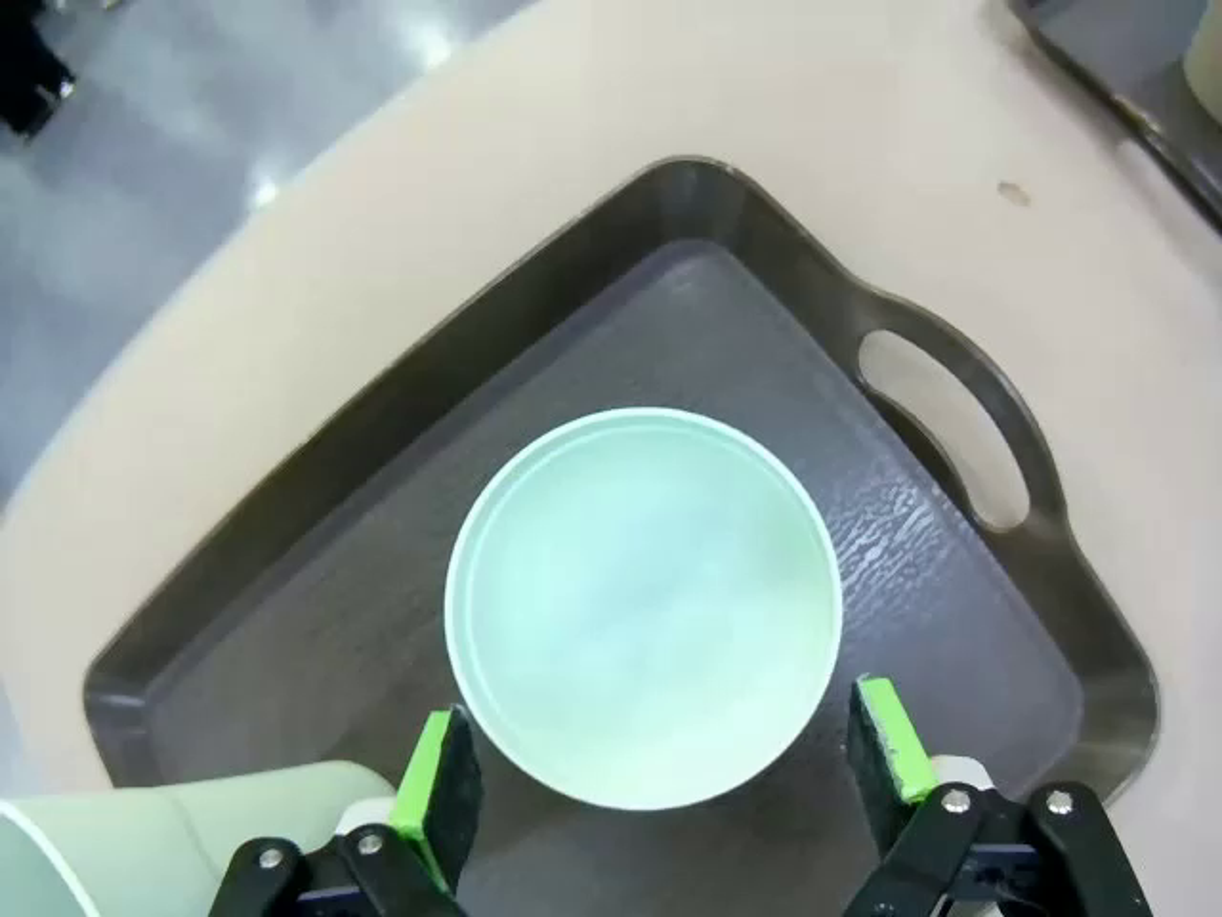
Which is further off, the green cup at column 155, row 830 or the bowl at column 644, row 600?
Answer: It's the bowl.
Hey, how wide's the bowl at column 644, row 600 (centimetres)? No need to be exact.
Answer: It's about 11 centimeters across.
